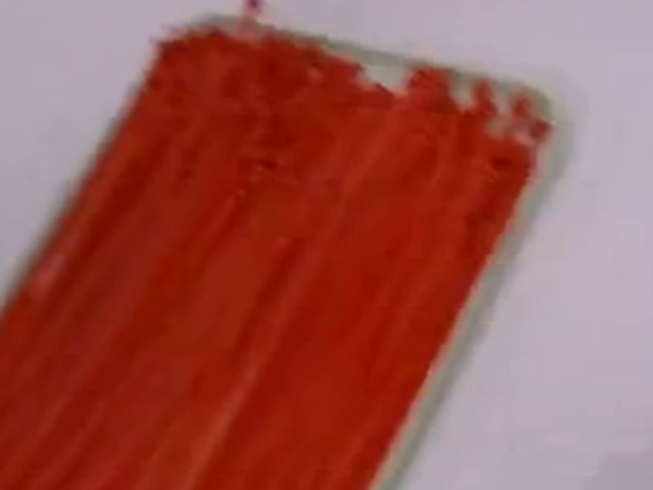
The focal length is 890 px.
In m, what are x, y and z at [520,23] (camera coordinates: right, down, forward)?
(0.105, -0.120, 0.489)

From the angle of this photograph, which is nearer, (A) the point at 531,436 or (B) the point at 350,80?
(A) the point at 531,436

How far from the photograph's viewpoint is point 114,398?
0.456m

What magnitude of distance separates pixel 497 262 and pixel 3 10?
441mm

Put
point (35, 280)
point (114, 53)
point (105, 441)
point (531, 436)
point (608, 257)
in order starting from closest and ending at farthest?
point (531, 436)
point (608, 257)
point (105, 441)
point (35, 280)
point (114, 53)

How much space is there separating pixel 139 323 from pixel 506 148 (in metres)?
0.210

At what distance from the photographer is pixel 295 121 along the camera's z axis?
0.499m

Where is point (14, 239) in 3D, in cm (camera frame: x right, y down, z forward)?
(-19.3, -0.4, 54.2)

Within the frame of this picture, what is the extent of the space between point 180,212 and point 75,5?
0.735 ft

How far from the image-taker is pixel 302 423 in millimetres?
414

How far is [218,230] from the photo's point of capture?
1.576 ft

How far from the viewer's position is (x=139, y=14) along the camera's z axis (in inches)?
23.65

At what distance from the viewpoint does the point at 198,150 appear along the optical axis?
1.681ft

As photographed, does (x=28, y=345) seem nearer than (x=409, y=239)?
No

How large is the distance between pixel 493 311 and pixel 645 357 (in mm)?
69

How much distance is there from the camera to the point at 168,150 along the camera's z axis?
20.45 inches

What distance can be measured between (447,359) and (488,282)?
0.041 m

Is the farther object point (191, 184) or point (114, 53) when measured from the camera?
point (114, 53)

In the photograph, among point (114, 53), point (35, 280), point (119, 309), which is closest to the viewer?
point (119, 309)

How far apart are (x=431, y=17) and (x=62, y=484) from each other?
0.325m

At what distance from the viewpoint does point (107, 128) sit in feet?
1.833

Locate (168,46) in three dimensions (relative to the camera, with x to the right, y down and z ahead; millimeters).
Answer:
(-100, -125, 560)

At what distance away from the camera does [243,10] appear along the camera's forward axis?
0.567 meters
